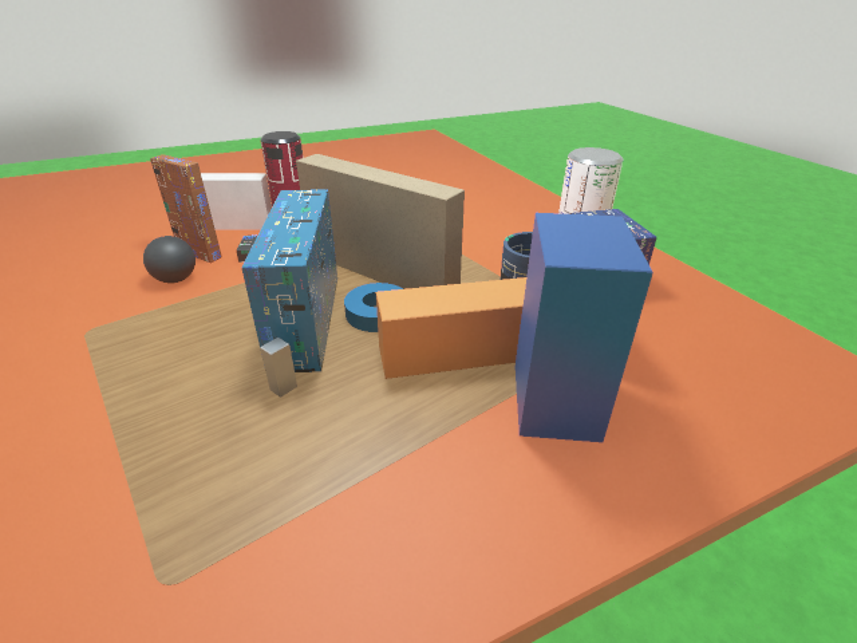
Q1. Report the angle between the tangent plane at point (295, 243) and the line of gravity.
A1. Approximately 90 deg.

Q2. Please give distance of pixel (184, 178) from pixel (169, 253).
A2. Approximately 9.4 cm.

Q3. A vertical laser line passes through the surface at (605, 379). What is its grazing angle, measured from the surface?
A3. Approximately 0 deg.

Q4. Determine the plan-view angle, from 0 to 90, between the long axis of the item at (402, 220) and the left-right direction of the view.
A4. Approximately 35 deg.

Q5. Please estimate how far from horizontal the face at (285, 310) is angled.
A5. Approximately 90 deg.

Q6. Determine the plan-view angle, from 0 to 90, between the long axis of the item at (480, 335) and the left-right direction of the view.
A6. Approximately 11 deg.

